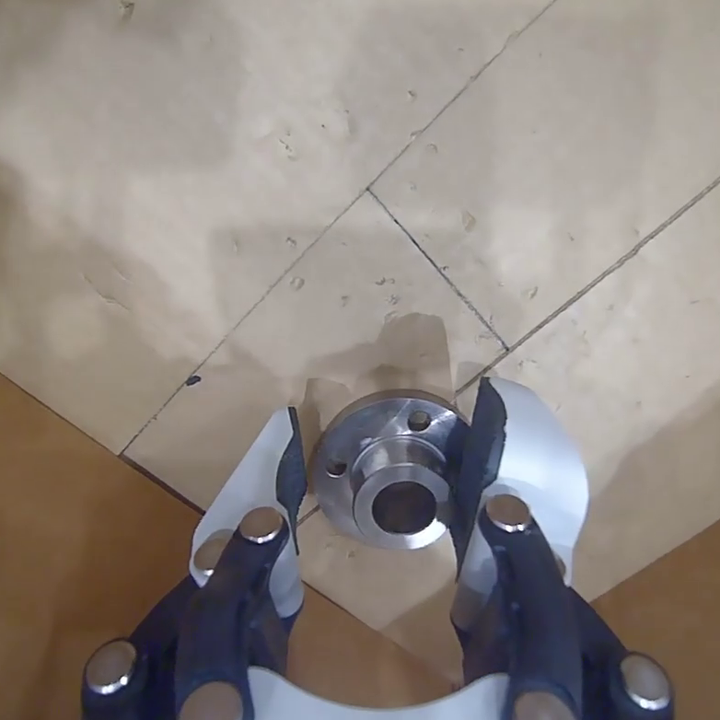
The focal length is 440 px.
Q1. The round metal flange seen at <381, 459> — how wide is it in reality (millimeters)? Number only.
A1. 38

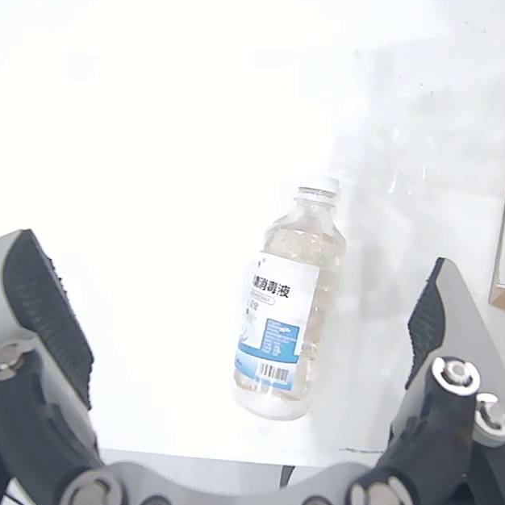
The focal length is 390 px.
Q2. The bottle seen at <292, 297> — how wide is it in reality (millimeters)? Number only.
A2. 61

